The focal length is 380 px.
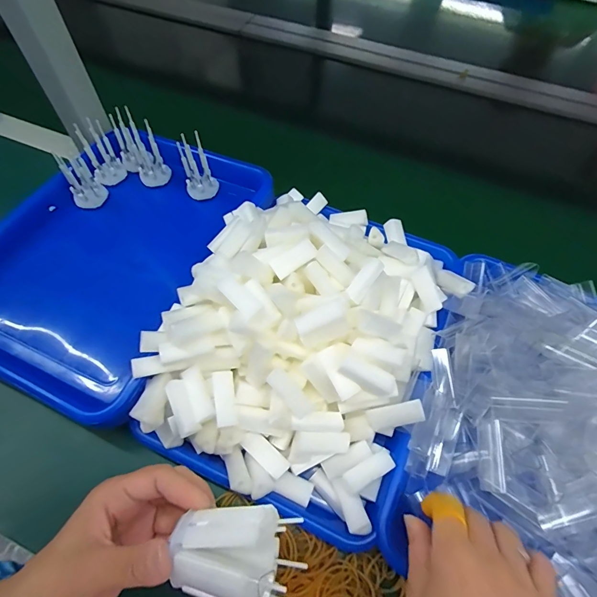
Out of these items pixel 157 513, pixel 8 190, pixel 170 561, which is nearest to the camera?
pixel 170 561

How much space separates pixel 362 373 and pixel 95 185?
1.291ft

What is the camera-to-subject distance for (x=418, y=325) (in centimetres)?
37.9

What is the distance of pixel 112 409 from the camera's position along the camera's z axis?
0.323m

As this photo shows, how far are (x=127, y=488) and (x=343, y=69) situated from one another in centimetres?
137.0

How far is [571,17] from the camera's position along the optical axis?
1165 millimetres

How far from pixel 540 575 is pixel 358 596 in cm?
13.7

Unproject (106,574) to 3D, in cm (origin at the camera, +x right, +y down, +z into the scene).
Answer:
(-10.7, 15.4, 21.0)

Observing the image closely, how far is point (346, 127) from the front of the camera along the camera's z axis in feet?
4.904

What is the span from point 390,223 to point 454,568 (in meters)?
0.341

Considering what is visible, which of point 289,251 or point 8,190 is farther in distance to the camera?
point 8,190

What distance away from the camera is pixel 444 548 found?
23.7cm

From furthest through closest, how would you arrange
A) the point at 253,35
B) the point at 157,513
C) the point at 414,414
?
1. the point at 253,35
2. the point at 414,414
3. the point at 157,513

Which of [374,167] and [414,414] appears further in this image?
[374,167]

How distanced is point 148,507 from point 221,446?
0.074 meters

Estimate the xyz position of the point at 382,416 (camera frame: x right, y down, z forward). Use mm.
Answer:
(73, 103, 328)

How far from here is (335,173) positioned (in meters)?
0.673

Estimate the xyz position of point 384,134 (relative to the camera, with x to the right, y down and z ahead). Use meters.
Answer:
(0.324, -0.617, 1.422)

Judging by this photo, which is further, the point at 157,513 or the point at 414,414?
the point at 414,414

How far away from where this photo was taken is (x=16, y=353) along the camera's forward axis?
368 mm

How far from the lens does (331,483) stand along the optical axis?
0.333 meters

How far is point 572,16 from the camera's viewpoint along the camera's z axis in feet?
3.824
